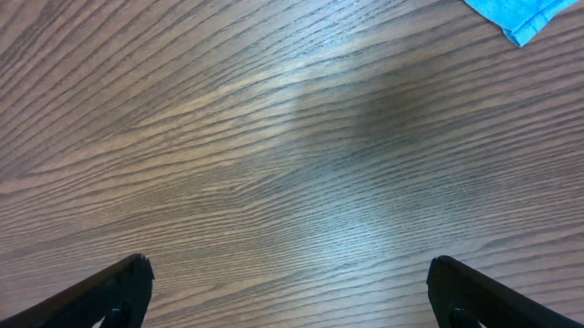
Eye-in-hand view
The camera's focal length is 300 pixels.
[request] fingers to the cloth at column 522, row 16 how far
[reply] Straight-line range from the fingertips to the cloth at column 522, row 16: 17.2 cm.
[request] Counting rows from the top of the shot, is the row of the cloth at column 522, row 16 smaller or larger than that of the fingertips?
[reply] The row number is smaller for the cloth at column 522, row 16.
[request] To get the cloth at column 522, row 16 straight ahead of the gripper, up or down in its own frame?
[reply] In the gripper frame, pointing straight at the cloth at column 522, row 16 requires the gripper to move up.
